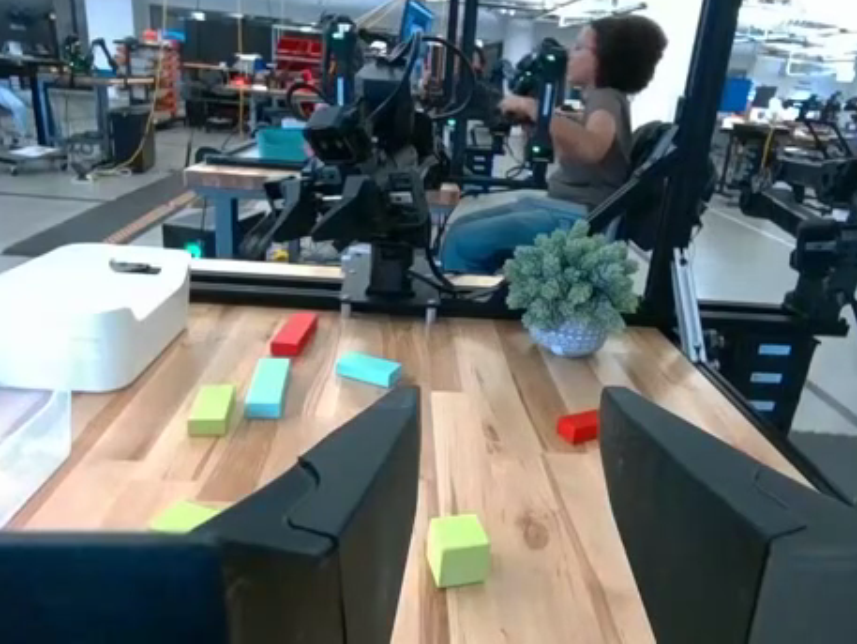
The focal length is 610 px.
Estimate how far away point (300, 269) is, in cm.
87.2
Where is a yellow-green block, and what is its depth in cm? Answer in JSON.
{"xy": [458, 543], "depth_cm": 35.8}
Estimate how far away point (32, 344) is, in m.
0.503
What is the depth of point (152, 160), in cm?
472.5
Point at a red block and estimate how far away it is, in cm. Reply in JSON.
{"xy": [293, 337], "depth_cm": 64.6}
